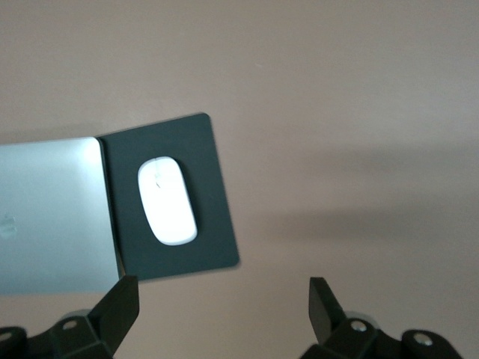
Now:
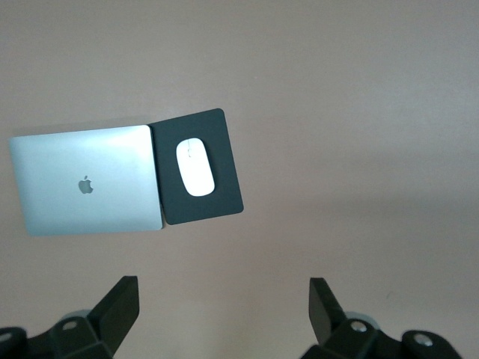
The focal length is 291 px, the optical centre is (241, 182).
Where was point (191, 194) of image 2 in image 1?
[161, 240]
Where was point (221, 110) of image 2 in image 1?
[206, 115]
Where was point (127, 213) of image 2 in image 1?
[68, 267]
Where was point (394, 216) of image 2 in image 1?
[468, 275]
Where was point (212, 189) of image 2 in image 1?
[194, 235]
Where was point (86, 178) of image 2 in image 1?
[7, 216]
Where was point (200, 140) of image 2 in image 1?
[173, 161]
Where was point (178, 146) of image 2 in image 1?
[141, 169]
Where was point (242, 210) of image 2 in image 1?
[237, 262]
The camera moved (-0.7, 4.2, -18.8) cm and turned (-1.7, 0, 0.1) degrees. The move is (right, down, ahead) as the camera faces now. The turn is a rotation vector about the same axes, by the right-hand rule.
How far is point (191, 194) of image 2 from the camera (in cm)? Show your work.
Match in image 1: (161, 240)
Lens distortion: small
With the camera's turn undone = (161, 240) rotated by (1.7, 0, -0.1) degrees = (162, 231)
Shift in y = 231 - 194 = 37 px
Pixels from centre = 231 - 182 = 49 px
Depth = (focal length · move down - pixels from centre · move ahead) / shift = (291 · 4.2 - 49 · (-18.8)) / 37 = (1222.2 - (-921.2)) / 37 = 2143.4 / 37 = 57.9 cm
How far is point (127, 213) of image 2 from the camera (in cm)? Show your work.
Match in image 1: (68, 267)
Lens distortion: small
With the camera's turn undone = (68, 267) rotated by (1.7, 0, -0.1) degrees = (70, 258)
Shift in x = 70 - 127 = -57 px
Pixels from centre = 70 - 241 = -171 px
Depth = (focal length · move right - pixels from centre · move ahead) / shift = (291 · (-0.7) - (-171) · (-18.8)) / (-57) = (-203.7 - 3214.8) / (-57) = -3418.5 / (-57) = 60.0 cm
